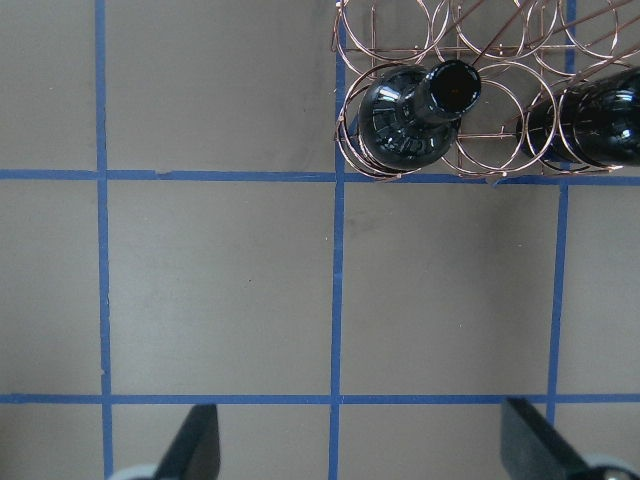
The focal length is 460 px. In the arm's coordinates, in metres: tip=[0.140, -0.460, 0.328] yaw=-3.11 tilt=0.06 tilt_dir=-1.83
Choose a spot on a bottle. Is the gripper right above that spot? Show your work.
Bottle: pixel (427, 94)
Where the gripper would land: (329, 285)
Gap right in the image ~ 0.043 m
Gap up in the image ~ 0.129 m
Image right, in the arm's axes = (cos(yaw), sin(yaw)) = (cos(-3.11), sin(-3.11)) = (-1.000, -0.032)
Image up, in the arm's axes = (-sin(yaw), cos(yaw)) = (0.032, -1.000)
Move = gap right * image right + gap up * image up = 0.043 * (-1.000, -0.032) + 0.129 * (0.032, -1.000) = (-0.039, -0.130) m
New position = tip + move = (0.140, -0.460) + (-0.039, -0.130) = (0.101, -0.590) m
Distance to move = sqrt((-0.039)**2 + (-0.130)**2) = 0.136 m
Lined up (within 0.02 m)? 0.136 >= 0.02, so no
